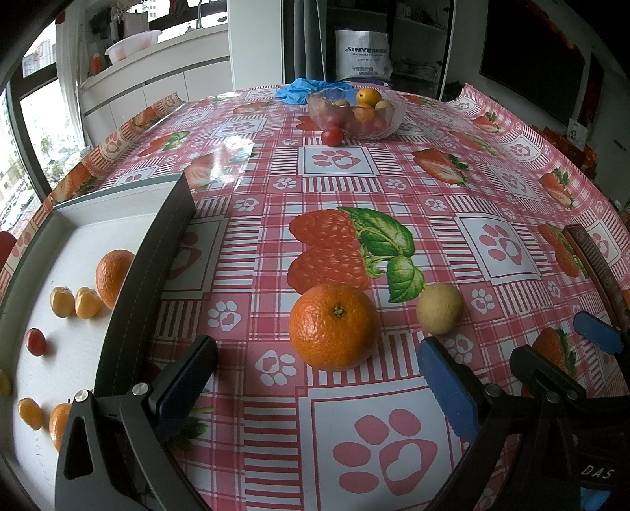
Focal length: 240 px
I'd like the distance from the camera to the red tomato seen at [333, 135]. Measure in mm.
235 millimetres.
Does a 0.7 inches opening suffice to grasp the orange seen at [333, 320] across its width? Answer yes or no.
No.
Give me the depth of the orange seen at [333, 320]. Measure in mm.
89 millimetres.
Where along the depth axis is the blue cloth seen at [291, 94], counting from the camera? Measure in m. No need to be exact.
0.37 metres.
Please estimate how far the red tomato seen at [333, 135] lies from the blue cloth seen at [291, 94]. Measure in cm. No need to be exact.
23 centimetres.
